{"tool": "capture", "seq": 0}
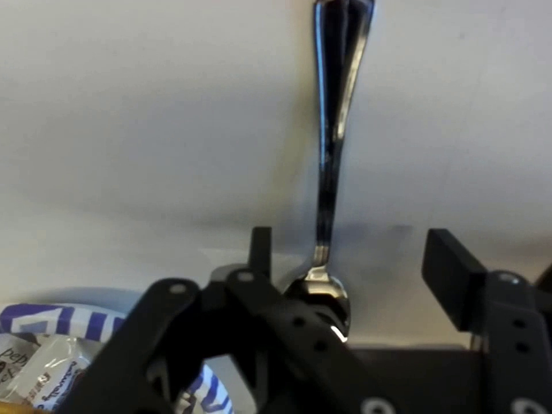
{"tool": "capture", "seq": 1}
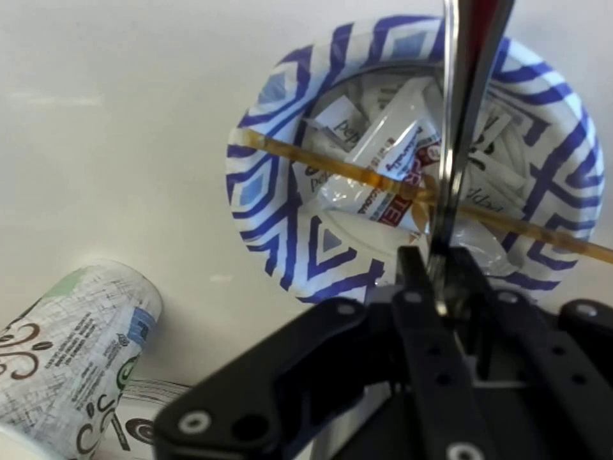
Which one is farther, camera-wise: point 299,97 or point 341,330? Point 299,97
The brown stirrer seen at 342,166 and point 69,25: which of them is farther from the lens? Point 69,25
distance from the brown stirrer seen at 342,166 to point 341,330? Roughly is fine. 84 millimetres
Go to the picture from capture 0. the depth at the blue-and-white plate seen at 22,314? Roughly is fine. 150 millimetres
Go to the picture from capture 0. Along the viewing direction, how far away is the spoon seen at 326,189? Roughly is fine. 166 millimetres
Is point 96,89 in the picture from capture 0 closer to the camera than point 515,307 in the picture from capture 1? No
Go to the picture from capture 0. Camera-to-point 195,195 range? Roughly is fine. 169 millimetres
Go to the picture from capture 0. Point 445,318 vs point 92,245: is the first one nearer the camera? No
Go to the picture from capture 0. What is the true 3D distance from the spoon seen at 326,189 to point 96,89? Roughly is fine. 91 millimetres
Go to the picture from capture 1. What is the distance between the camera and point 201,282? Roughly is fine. 301 millimetres
